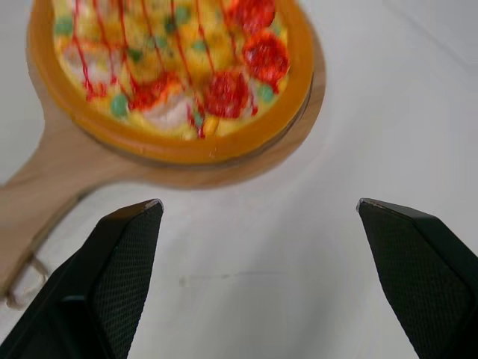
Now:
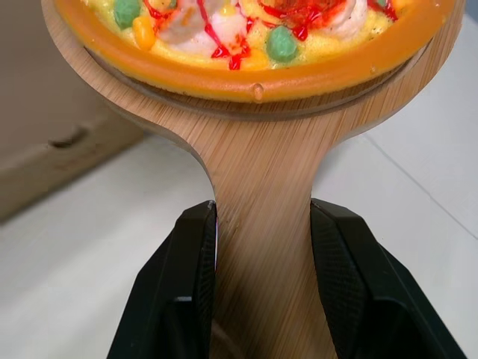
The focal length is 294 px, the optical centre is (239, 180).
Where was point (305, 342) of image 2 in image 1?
out of view
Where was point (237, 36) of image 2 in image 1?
moved
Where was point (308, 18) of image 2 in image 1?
moved
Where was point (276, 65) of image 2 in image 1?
moved
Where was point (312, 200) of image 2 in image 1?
on the gripper
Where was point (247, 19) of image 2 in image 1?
moved
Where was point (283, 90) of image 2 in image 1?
moved
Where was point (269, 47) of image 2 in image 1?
moved
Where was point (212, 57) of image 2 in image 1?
moved
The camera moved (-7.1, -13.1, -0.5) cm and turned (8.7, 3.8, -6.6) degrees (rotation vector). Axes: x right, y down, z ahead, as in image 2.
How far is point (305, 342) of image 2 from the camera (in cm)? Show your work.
Match in image 1: out of view, so can't triangulate
Estimated depth ≈ 8.3 cm
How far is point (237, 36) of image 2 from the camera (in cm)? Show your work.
Match in image 1: it moved, so can't triangulate
Estimated depth ≈ 9.7 cm
